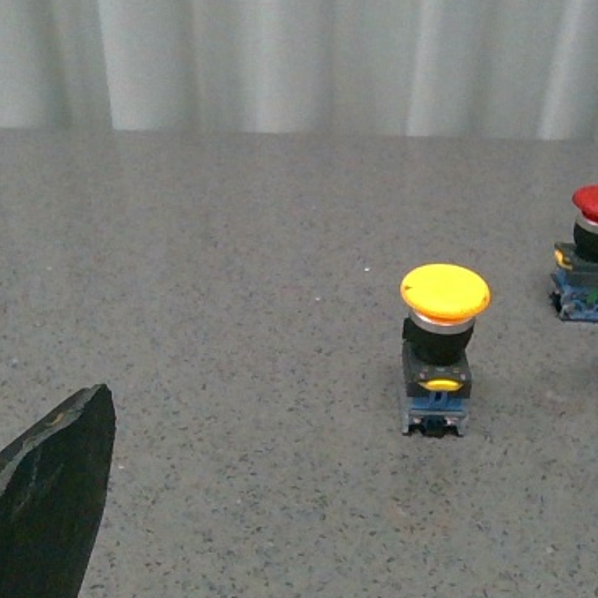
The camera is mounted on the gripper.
Operator: Looking at the image, does the yellow cap located at <446, 294> sit to the right of the end effector? Return a boolean.
Robot: True
Operator: How far to go forward till I'm level with the yellow cap located at <446, 294>, in millimeters? Tell me briefly.
Robot: 160 mm ahead.
